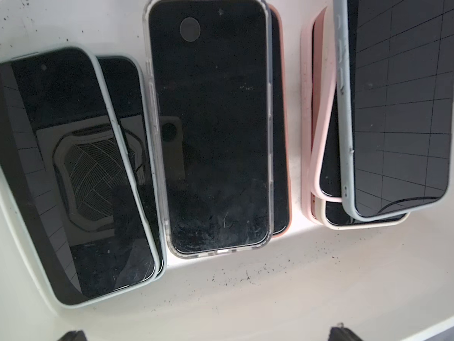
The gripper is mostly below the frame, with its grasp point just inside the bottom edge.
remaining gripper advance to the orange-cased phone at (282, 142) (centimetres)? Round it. 11 cm in the pointing direction.
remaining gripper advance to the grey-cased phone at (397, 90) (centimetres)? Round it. 10 cm in the pointing direction.
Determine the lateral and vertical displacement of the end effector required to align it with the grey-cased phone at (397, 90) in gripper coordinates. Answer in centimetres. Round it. To center the grey-cased phone at (397, 90) on the tool axis, the gripper moves 12 cm right and 7 cm up.
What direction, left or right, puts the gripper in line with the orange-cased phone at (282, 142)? Looks like right.
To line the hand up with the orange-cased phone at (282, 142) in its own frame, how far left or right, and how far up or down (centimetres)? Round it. In the gripper's own frame, pointing the fingers straight at the orange-cased phone at (282, 142) calls for a shift of 6 cm right and 4 cm up.
